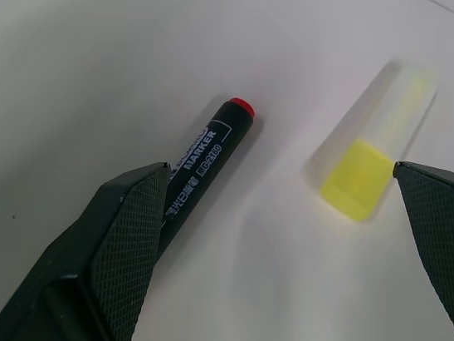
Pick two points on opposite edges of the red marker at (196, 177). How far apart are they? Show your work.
True size: about 1.7 cm
Edge pixels: (178, 165), (208, 186)
Size in the image = sqrt((208 - 178)^2 + (186 - 165)^2) = 37 px
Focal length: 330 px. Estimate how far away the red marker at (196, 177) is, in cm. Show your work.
Depth = focal length * true size / size in the image = 330 * 1.7 / 37 = 15.2 cm
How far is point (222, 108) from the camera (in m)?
0.16
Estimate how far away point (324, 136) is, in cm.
18.5
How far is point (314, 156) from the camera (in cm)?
17.8
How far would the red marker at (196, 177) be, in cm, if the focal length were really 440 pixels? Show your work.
Depth = focal length * true size / size in the image = 440 * 1.7 / 37 = 20.2 cm
